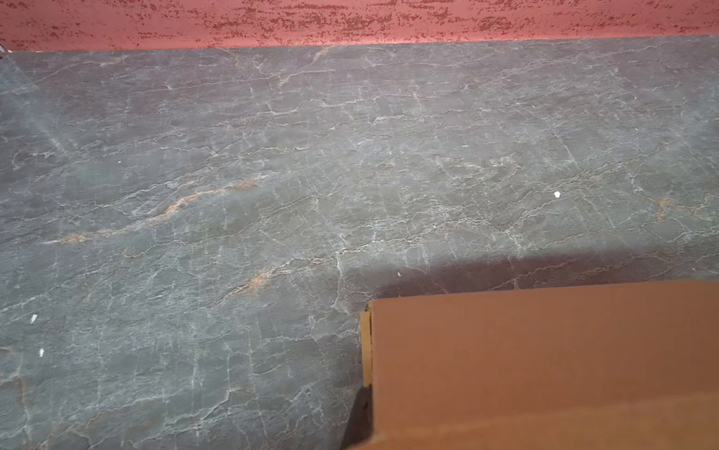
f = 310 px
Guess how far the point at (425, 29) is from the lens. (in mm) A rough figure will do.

466

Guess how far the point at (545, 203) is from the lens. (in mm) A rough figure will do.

277

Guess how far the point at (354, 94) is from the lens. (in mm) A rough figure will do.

381

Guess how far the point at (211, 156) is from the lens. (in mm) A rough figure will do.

326

